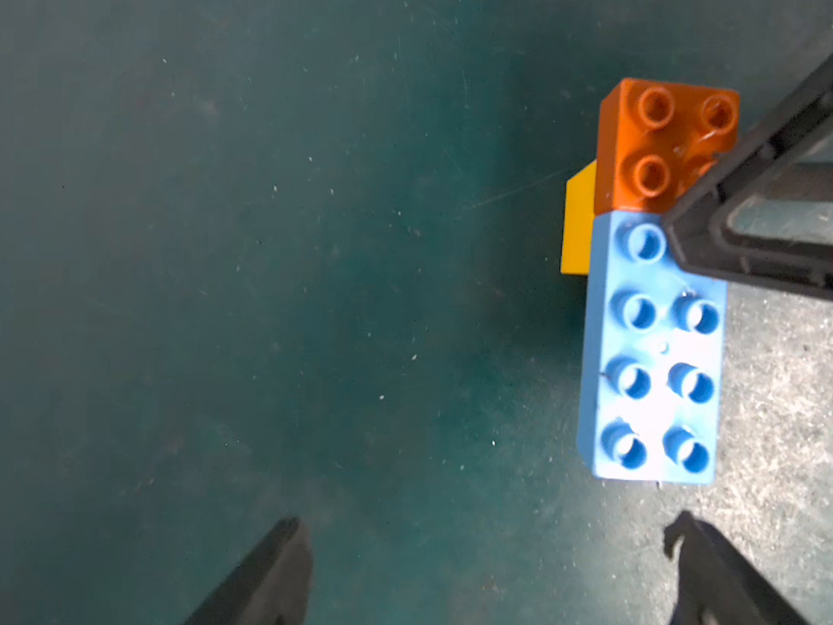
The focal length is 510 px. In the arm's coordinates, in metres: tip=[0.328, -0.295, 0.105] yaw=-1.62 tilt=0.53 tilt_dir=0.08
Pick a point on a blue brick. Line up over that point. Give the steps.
Blue brick: pixel (652, 345)
Spot straight below the gripper: (511, 429)
Offset right in the picture ≈ 0.038 m
Offset up in the picture ≈ 0.034 m
Picture right, in the arm's axes = (cos(yaw), sin(yaw)) = (cos(-1.62), sin(-1.62)) = (-0.049, -0.999)
Picture up, in the arm's axes = (-sin(yaw), cos(yaw)) = (0.999, -0.049)
Move = offset right × picture right + offset up × picture up = 0.038 × (-0.049, -0.999) + 0.034 × (0.999, -0.049) = (0.032, -0.040) m
Goal = tip + move = (0.328, -0.295) + (0.032, -0.040) = (0.360, -0.335) m
Length of the move = √(0.032² + (-0.040)²) = 0.051 m
Already lined up (within 0.02 m)? 0.051 ≥ 0.02, so no
